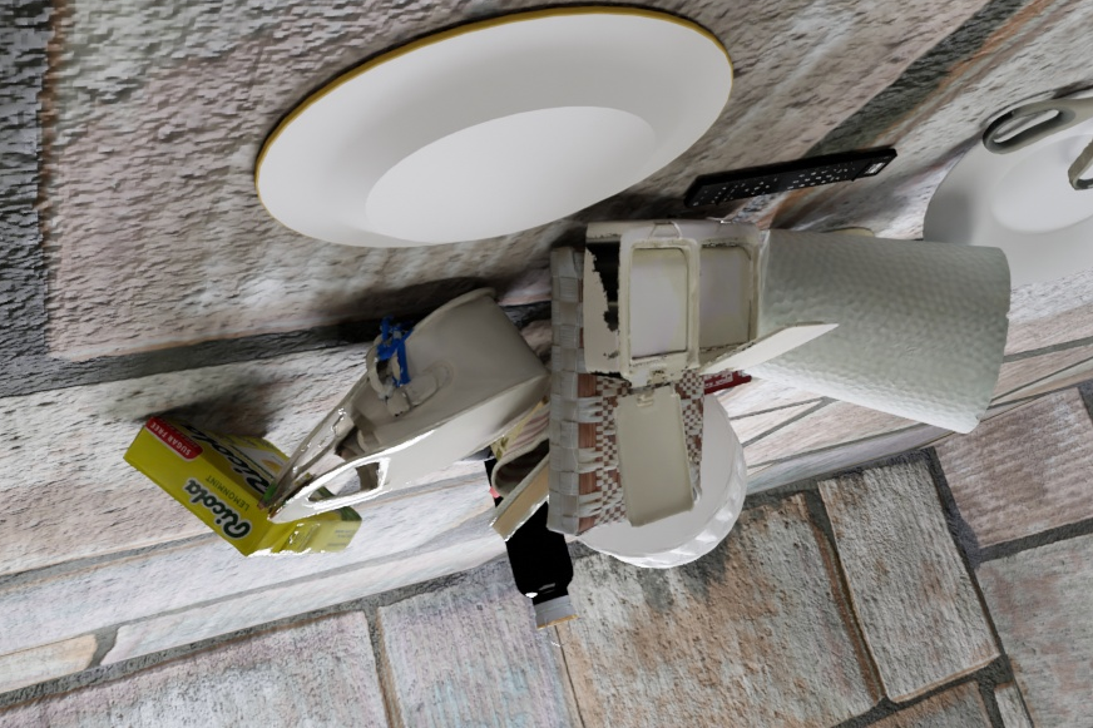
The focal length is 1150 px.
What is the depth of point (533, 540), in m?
1.157
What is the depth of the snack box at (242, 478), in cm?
87.1
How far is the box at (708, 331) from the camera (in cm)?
69.6
